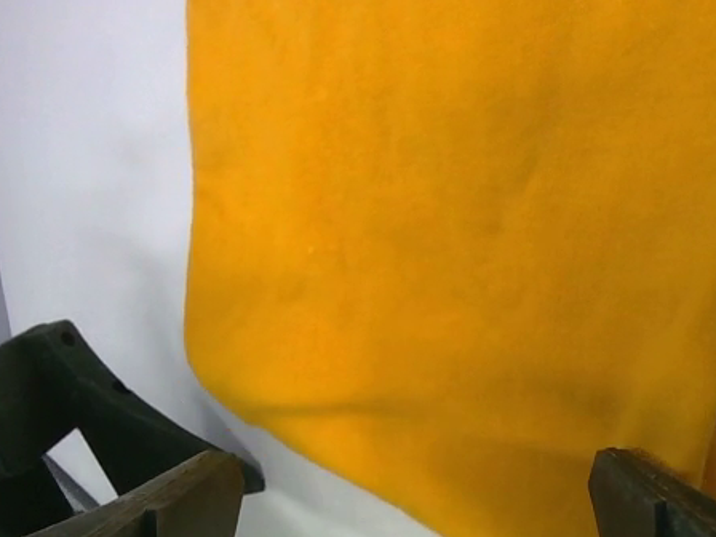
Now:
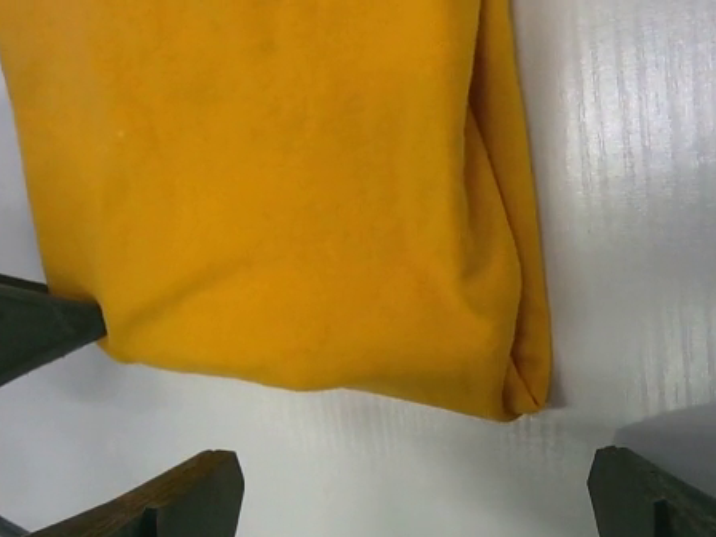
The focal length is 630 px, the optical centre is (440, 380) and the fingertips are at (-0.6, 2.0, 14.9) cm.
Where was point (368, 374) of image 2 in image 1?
out of view
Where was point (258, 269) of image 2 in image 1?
[430, 418]
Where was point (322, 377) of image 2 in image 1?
out of view
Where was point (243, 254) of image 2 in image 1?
[415, 399]
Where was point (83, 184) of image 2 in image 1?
[260, 273]
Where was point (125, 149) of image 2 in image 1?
[310, 261]
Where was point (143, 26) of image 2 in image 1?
[356, 164]
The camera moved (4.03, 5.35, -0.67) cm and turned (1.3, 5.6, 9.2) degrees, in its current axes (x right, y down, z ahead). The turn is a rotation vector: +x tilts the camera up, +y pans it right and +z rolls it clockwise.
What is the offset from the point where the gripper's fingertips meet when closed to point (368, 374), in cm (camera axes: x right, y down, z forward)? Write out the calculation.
In image 1: out of view, so can't triangulate
Estimated depth ≈ 17.5 cm
Right of the camera = (x - centre x) * depth / focal length = (368 - 440) * 17.5 / 630 = -2.0 cm
Down from the camera = (y - centre y) * depth / focal length = (374 - 380) * 17.5 / 630 = -0.2 cm
From the fingertips = (right, down, depth) - fingertips = (-2.0, -0.2, 17.5) - (-0.6, 2.0, 14.9) = (-1.4, -2.2, 2.6) cm
Between the fingers? no
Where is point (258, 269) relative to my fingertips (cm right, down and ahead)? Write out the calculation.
In image 1: (430, 418)
Lens distortion: small
Without the rotation = (430, 418) rotated by (-1.3, -5.6, -9.2) degrees = (376, 439)
Parallax in y = 439 - 269 = 170 px
Pixels from centre = 439 - 380 = 59 px
Depth = (focal length * move down - pixels from centre * move ahead) / parallax = (630 * 5.35 - 59 * (-0.67)) / 170 = (3370.5 - (-39.53)) / 170 = 3410.03 / 170 = 20.1 cm
Right of the camera = (x - centre x) * depth / focal length = (258 - 440) * 20.1 / 630 = -5.8 cm
Down from the camera = (y - centre y) * depth / focal length = (269 - 380) * 20.1 / 630 = -3.5 cm
From the fingertips = (right, down, depth) - fingertips = (-5.8, -3.5, 20.1) - (-0.6, 2.0, 14.9) = (-5.2, -5.5, 5.2) cm
Between the fingers? no
